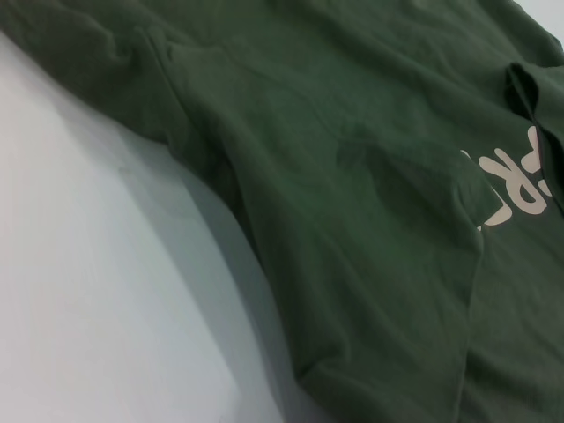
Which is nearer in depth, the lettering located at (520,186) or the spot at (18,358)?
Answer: the spot at (18,358)
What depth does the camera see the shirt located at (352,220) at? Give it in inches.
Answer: approximately 9.8 in
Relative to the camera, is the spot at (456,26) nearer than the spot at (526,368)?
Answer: nope
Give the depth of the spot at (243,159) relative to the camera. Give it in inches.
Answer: approximately 8.9 in
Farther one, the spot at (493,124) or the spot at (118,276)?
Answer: the spot at (493,124)
